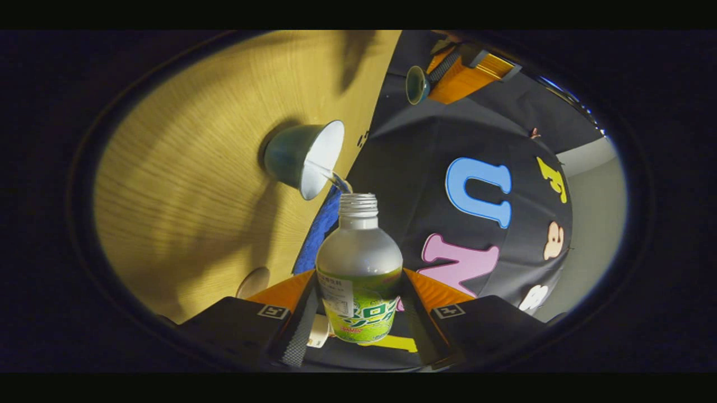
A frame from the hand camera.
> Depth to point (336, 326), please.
115 mm
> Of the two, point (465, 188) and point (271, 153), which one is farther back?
Point (465, 188)
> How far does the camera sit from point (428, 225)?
569 mm
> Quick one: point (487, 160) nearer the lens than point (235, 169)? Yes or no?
No
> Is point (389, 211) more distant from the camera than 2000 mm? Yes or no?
No
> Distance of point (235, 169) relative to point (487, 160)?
637 mm
